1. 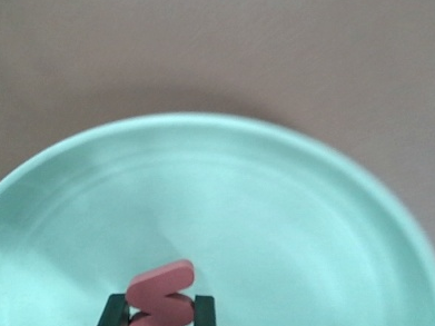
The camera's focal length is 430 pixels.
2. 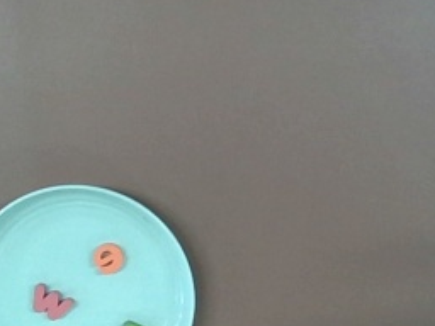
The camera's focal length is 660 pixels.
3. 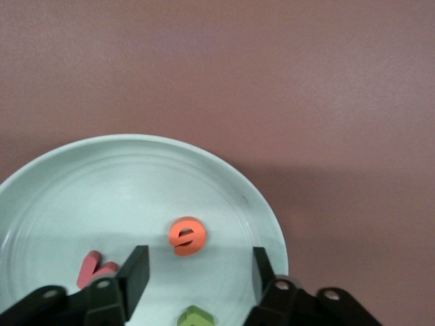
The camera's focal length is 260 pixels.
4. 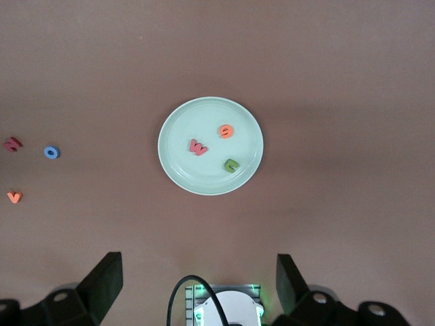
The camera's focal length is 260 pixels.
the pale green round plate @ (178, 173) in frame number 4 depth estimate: 0.53 meters
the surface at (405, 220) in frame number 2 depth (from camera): 0.57 meters
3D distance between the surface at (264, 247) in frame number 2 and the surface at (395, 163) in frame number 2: 0.13 meters
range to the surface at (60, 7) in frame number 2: 0.55 meters
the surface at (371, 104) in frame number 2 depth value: 0.57 meters
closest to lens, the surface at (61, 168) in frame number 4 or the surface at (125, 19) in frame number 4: The surface at (125, 19) in frame number 4
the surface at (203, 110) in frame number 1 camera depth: 0.17 meters
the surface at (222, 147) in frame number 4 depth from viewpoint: 0.52 meters
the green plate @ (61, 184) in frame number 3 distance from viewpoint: 0.16 meters
